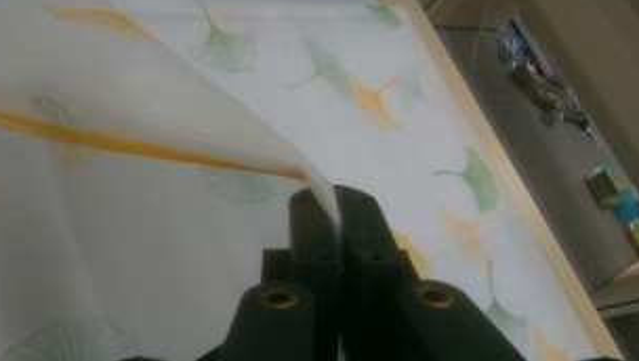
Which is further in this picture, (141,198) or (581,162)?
(581,162)

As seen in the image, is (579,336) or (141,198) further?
(579,336)

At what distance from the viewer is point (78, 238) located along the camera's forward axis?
19.3 centimetres

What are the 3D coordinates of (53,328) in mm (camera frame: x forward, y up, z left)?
(172, -59, 106)

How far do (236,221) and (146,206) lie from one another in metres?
0.047

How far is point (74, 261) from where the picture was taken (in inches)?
7.39

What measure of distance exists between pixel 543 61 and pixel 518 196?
144.9 cm

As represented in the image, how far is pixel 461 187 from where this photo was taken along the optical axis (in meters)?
0.353

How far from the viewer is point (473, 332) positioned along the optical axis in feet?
0.209

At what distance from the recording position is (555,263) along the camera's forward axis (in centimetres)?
37.4

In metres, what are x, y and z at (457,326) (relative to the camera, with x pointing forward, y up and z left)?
(0.065, -0.021, -0.019)

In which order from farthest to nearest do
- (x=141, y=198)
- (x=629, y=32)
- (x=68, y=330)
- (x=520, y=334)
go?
1. (x=629, y=32)
2. (x=520, y=334)
3. (x=141, y=198)
4. (x=68, y=330)

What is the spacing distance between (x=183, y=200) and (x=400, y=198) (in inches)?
5.89

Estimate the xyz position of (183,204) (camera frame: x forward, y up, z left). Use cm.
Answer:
(22.8, -1.2, 6.9)

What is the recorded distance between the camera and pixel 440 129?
1.220 ft

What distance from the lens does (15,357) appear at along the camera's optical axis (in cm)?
16.1

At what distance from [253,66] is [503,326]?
239mm

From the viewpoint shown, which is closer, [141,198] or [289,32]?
[141,198]

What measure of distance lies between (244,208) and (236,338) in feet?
0.614

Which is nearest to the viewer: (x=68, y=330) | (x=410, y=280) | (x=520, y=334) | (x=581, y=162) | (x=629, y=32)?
(x=410, y=280)

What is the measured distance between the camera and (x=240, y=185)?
0.251m

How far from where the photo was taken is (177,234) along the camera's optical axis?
0.718ft

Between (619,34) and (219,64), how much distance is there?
1.163 metres
